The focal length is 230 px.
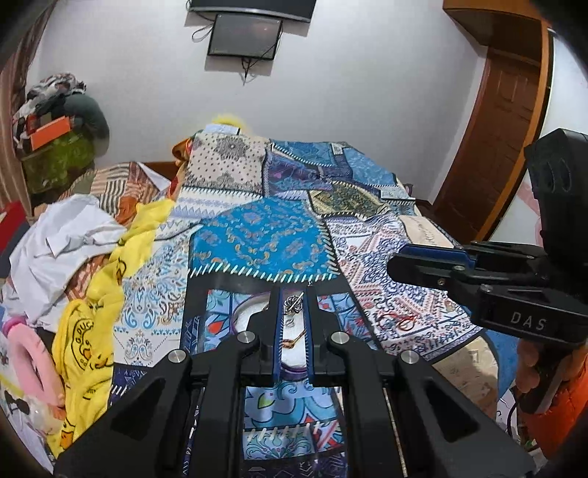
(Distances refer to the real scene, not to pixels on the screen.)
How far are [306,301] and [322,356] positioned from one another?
0.037 metres

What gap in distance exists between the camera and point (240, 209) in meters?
0.396

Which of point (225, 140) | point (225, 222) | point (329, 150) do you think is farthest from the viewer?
point (329, 150)

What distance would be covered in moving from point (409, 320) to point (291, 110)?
1468mm

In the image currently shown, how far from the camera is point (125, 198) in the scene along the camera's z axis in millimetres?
685

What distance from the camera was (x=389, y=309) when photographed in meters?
0.249

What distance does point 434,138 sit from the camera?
5.546ft

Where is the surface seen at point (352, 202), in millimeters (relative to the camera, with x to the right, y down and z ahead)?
(150, -92, 574)

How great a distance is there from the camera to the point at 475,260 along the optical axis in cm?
12.4

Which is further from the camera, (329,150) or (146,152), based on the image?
(146,152)

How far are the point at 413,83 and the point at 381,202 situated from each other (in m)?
1.490

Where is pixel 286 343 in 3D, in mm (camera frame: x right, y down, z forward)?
(-9, 108, 211)

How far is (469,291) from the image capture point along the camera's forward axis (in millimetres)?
84

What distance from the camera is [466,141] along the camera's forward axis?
5.215 feet

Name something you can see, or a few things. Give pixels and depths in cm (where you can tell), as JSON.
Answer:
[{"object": "small silver ornament", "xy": [293, 304], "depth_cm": 25.5}, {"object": "gold chain", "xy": [292, 342]}]

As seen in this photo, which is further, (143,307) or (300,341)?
(143,307)

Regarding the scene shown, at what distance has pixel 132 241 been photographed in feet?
1.145

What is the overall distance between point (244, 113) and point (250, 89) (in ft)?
0.555
